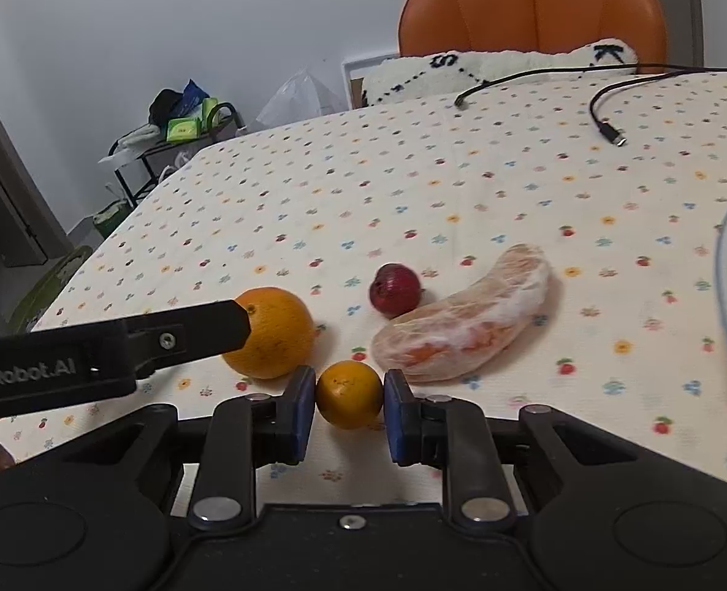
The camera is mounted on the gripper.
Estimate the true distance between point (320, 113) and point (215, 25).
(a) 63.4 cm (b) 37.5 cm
(a) 63.4 cm

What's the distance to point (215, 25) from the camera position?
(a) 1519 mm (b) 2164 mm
(a) 1519 mm

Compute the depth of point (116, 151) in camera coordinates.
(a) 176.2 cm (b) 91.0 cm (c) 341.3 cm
(a) 176.2 cm

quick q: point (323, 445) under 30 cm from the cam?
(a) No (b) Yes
(b) Yes

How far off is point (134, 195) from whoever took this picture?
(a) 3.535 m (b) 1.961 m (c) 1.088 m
(b) 1.961 m

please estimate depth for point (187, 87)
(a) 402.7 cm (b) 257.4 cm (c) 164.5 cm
(c) 164.5 cm

